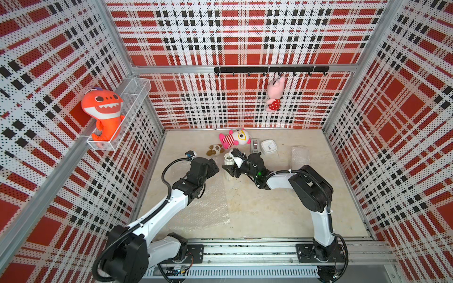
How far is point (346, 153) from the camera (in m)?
1.054
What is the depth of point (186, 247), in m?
0.684
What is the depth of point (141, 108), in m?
1.048
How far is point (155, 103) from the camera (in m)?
1.098
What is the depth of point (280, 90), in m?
0.945
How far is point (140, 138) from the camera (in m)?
1.032
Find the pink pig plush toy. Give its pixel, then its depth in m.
(275, 88), 0.926 m
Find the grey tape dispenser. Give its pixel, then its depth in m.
(256, 142), 1.090 m
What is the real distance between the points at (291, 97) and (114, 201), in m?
1.110
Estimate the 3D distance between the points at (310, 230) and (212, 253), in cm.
47.1
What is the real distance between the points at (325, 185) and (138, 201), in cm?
93.5
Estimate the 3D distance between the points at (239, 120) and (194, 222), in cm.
73.0
